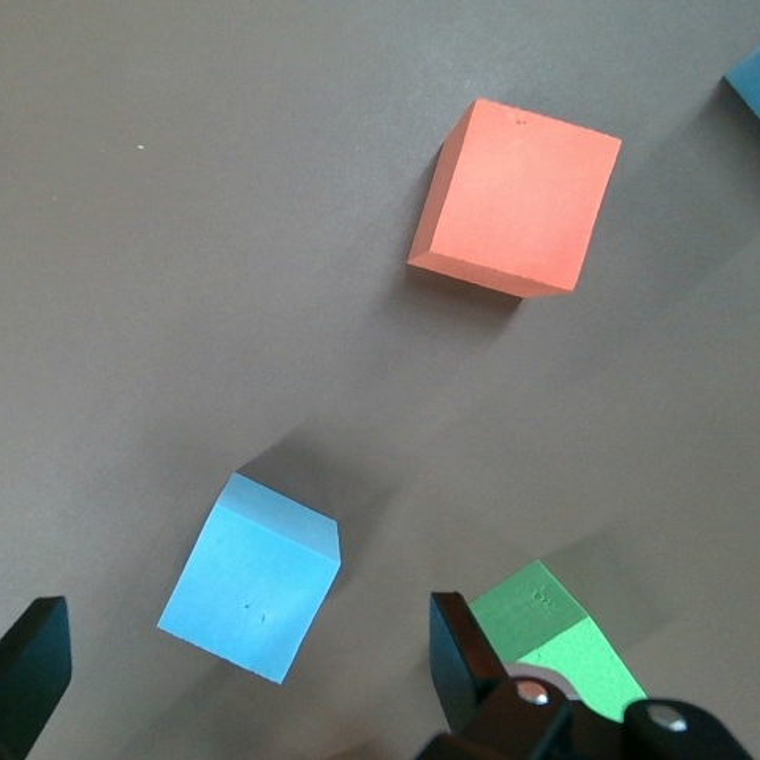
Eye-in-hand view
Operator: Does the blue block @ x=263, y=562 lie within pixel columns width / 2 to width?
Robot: no
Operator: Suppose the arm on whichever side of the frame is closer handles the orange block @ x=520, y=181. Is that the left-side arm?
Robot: no
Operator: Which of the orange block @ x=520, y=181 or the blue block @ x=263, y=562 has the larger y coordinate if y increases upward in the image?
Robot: the orange block
